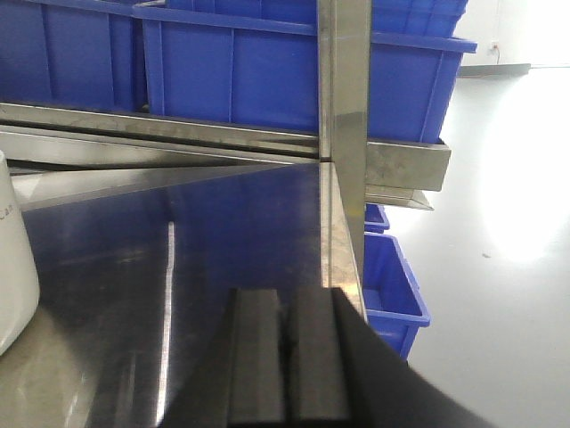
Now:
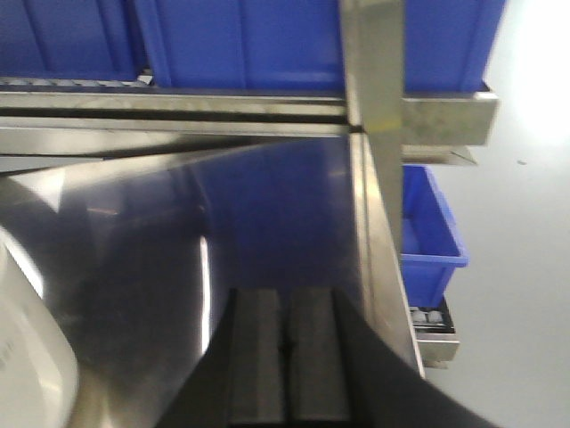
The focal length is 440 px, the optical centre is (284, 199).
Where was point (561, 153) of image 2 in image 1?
[522, 247]
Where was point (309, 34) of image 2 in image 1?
[290, 80]
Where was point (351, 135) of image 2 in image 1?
[321, 163]
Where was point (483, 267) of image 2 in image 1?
[448, 346]
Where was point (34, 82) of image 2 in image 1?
[38, 105]
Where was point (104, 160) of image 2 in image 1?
[93, 172]
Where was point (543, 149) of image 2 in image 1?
[505, 242]
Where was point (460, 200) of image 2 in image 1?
[427, 282]
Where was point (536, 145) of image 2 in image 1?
[499, 238]
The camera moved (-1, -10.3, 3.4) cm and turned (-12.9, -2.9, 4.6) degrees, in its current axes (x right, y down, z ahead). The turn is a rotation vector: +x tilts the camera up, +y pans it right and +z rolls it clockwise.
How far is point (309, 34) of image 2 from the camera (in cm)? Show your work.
Same point in image 1: (290, 80)
Lens distortion: small
Corrected for the turn = (290, 80) rotated by (12.9, 2.9, -4.6) degrees = (299, -37)
Disparity in y = -37 - 34 = -71 px
Pixels from centre = -37 - 199 = -236 px
Depth = (focal length * move down - pixels from centre * move ahead) / disparity = (440 * (-10.3) - (-236) * 3.4) / (-71) = (-4532 - (-802.4)) / (-71) = -3729.6 / (-71) = 52.5 cm
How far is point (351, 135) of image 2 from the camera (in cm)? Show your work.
Same point in image 1: (321, 163)
Lens distortion: small
Corrected for the turn = (321, 163) rotated by (12.9, 2.9, -4.6) degrees = (339, 55)
Disparity in y = 55 - 135 = -80 px
Pixels from centre = 55 - 199 = -144 px
Depth = (focal length * move down - pixels from centre * move ahead) / disparity = (440 * (-10.3) - (-144) * 3.4) / (-80) = (-4532 - (-489.6)) / (-80) = -4042.4 / (-80) = 50.5 cm
